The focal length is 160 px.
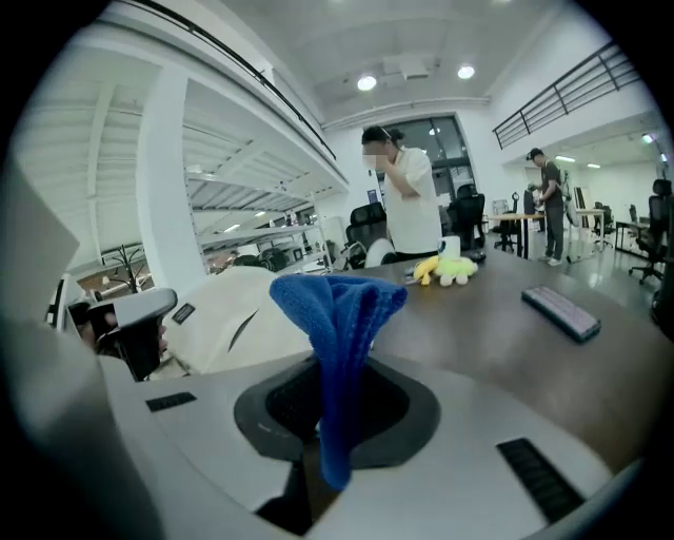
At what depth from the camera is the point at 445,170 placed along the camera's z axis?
4.292 metres

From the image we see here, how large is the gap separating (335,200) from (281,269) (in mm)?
4607

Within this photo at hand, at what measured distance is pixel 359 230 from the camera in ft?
4.762

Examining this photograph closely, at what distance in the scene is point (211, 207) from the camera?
1.284 m

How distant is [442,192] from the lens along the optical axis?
4.556 metres

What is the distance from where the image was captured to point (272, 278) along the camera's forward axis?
348mm

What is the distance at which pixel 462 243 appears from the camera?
5.469 feet

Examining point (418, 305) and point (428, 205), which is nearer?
point (418, 305)

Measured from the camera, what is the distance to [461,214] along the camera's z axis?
154.5 centimetres

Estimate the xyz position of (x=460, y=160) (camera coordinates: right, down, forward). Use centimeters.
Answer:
(409.6, -379.8, 400.8)

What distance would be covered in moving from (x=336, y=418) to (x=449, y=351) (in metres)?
0.185

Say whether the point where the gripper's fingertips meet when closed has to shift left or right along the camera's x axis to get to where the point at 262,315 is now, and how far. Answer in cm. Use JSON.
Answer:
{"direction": "left", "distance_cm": 12.2}

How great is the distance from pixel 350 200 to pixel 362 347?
5.844 metres

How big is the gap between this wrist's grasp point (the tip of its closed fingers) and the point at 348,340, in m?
0.029

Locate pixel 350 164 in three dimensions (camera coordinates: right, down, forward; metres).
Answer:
(0.307, -3.750, 4.911)

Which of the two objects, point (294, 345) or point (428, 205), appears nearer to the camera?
point (294, 345)

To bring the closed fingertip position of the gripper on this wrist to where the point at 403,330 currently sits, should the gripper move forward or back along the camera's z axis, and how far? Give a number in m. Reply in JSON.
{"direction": "forward", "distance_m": 0.150}

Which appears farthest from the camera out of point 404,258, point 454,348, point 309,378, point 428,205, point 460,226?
point 460,226

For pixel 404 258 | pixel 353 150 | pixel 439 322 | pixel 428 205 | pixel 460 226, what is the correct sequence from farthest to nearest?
pixel 353 150 → pixel 460 226 → pixel 404 258 → pixel 428 205 → pixel 439 322

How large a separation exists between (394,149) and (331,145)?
5.591 m

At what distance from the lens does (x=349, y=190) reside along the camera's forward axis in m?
5.223

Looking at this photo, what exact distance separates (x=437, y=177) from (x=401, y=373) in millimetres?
6360

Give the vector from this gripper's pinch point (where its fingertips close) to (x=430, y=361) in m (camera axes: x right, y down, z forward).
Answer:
(0.125, 0.066, 0.072)

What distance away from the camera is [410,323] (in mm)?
271

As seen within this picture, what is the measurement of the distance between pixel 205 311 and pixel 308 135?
297.5cm

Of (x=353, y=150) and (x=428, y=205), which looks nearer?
(x=428, y=205)

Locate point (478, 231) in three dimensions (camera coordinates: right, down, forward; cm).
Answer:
(171.2, -49.9, 158.3)
